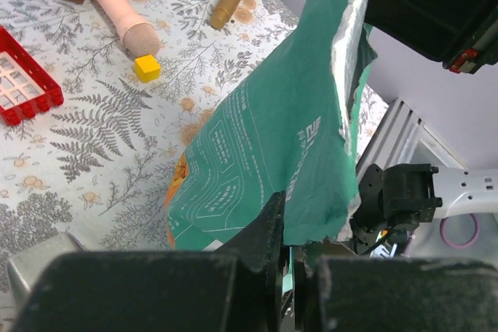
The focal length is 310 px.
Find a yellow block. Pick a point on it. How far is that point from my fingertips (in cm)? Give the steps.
Where the fingertips would meet: pixel (287, 200), depth ≈ 14.9 cm
Yellow block: pixel (148, 69), depth ≈ 43.2 cm
Ahead = object depth - fingertip depth = 43.2 - 14.9 = 28.3 cm
Right of the fingertips ≈ -19.8 cm
Down from the fingertips ≈ -14.5 cm
Total distance = sqrt(ahead^2 + right^2 + down^2) = sqrt(28.3^2 + (-19.8)^2 + (-14.5)^2) = 37.5 cm
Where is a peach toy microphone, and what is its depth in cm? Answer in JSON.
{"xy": [137, 33], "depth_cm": 42.7}
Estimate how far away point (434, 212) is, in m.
0.413
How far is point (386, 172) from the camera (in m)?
0.457
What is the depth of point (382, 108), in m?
0.682
